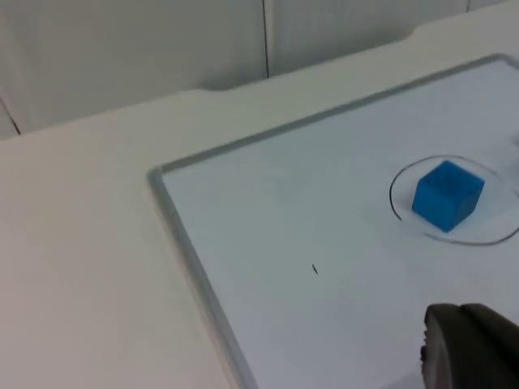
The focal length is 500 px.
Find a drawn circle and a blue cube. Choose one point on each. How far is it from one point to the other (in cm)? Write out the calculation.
Drawn circle: pixel (495, 218), depth ~ 56.4 cm
Blue cube: pixel (448, 192), depth ~ 52.8 cm
Offset in the image plane ~ 7.2 cm
Depth offset = 56.4 - 52.8 = 3.6 cm
Distance = sqrt(offset in the image plane**2 + depth offset**2) = sqrt(7.2**2 + 3.6**2) = 8.0 cm
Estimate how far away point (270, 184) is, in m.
0.623
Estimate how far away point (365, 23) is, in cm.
85.2
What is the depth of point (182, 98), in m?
0.769
